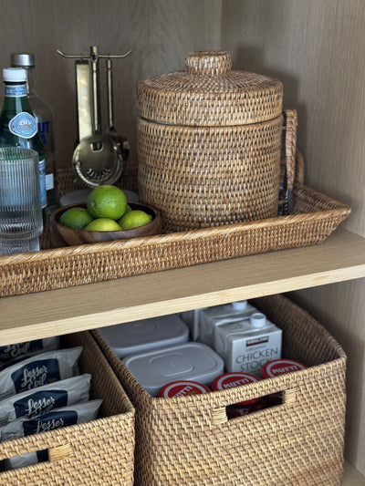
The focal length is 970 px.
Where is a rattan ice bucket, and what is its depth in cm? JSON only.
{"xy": [210, 144], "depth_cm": 126.7}
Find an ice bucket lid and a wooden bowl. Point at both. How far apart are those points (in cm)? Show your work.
Ice bucket lid: pixel (210, 93), depth ≈ 124.9 cm
Wooden bowl: pixel (99, 236), depth ≈ 122.5 cm
Gap in the image plane ≈ 23.2 cm
Depth gap = 124.9 − 122.5 = 2.4 cm
Straight-line distance = √(gap in the image plane² + depth gap²) = √(23.2² + 2.4²) = 23.3 cm
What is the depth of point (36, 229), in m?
1.233
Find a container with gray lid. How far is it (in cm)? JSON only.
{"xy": [174, 366], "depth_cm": 140.3}
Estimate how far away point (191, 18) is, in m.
1.585
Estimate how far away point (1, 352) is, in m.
1.386
